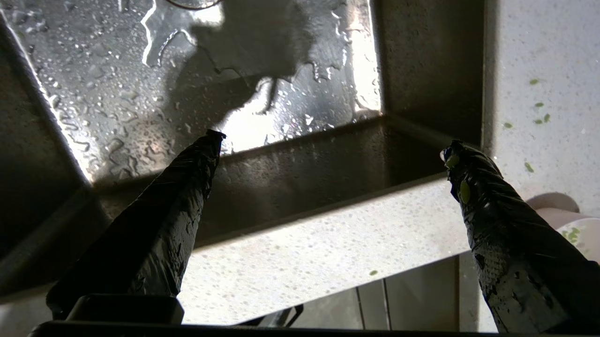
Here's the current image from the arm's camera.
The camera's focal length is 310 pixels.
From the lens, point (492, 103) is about 11.7 inches away.
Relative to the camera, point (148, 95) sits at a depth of 16.9 inches.
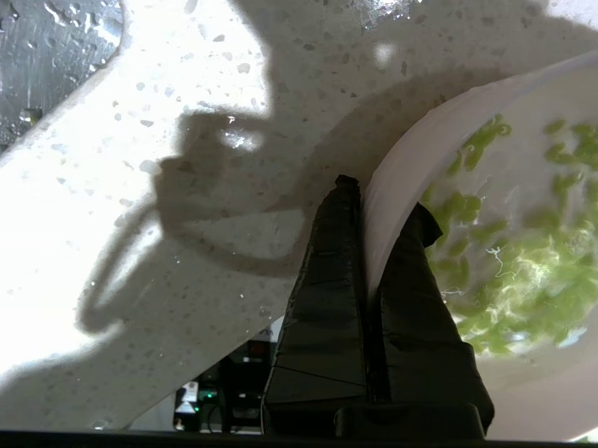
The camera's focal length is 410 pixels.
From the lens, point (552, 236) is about 5.7 inches away.
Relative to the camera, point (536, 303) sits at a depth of 5.9 inches.
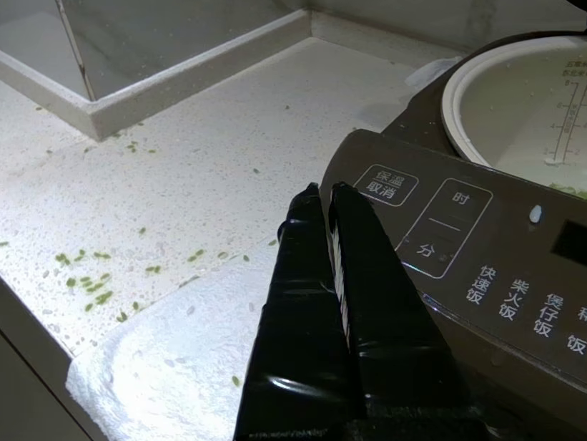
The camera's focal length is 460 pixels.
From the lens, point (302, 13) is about 30.1 inches away.
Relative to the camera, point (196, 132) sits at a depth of 22.9 inches.
